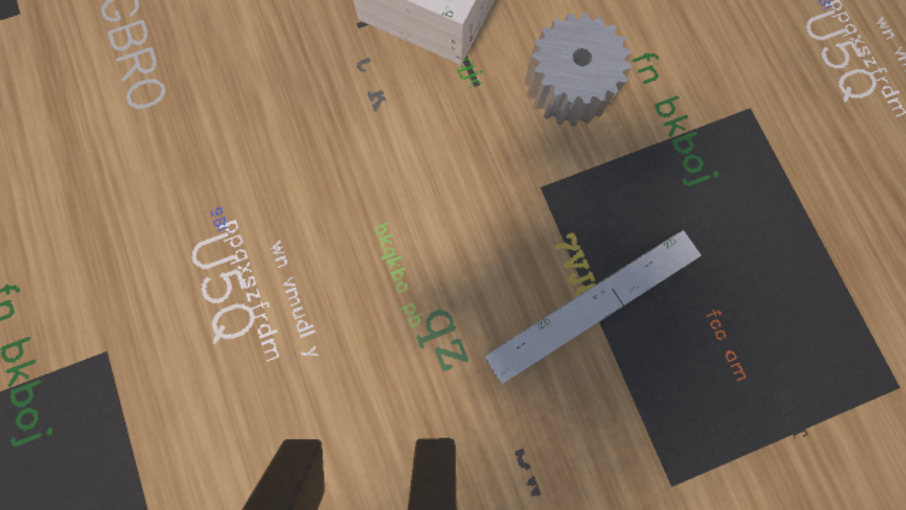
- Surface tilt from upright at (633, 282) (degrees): 90 deg
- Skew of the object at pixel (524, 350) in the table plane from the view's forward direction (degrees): 57 deg
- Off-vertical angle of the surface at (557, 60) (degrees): 90 deg
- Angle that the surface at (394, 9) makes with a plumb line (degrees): 0 deg
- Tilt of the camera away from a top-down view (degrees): 10 deg
